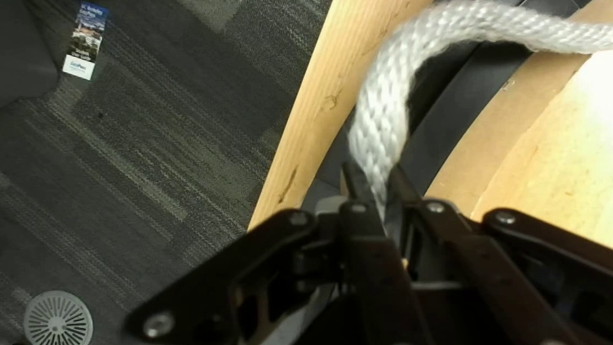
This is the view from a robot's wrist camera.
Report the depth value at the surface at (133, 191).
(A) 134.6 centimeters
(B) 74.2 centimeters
(A)

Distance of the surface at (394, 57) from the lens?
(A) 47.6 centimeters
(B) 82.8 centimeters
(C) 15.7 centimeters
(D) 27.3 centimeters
(C)

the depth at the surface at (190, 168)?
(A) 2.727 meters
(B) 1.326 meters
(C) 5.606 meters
(B)

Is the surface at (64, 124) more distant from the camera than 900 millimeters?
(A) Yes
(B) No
(A)

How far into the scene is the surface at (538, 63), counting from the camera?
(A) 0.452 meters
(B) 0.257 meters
(B)

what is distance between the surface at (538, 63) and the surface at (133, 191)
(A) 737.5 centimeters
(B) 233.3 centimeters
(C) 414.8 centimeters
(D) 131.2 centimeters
(D)

